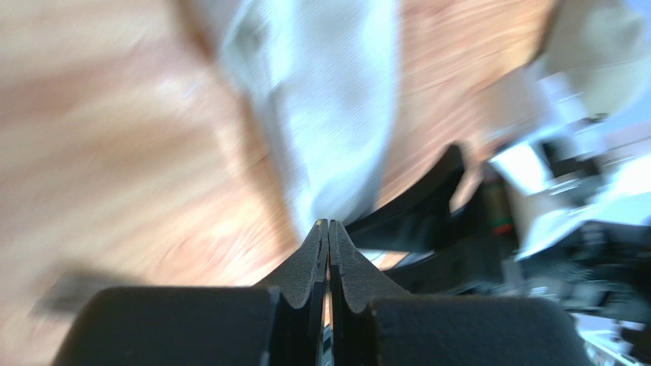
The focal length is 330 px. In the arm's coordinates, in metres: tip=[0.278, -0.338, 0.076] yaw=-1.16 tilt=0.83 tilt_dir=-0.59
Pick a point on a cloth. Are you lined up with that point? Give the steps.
Cloth: pixel (328, 98)
Where the gripper would land if lowered straight down: (252, 180)
Offset right in the image ~ 0.053 m
Offset up in the image ~ 0.040 m
Image right, in the arm's axes = (cos(yaw), sin(yaw)) = (cos(-1.16), sin(-1.16)) = (0.399, -0.917)
Image up, in the arm's axes = (-sin(yaw), cos(yaw)) = (0.917, 0.399)
Move = offset right * image right + offset up * image up = 0.053 * (0.399, -0.917) + 0.040 * (0.917, 0.399) = (0.058, -0.033) m
Goal = tip + move = (0.278, -0.338) + (0.058, -0.033) = (0.336, -0.371) m
Length of the move = sqrt(0.058**2 + (-0.033)**2) = 0.067 m
Lined up (within 0.02 m)? 0.067 >= 0.02, so no
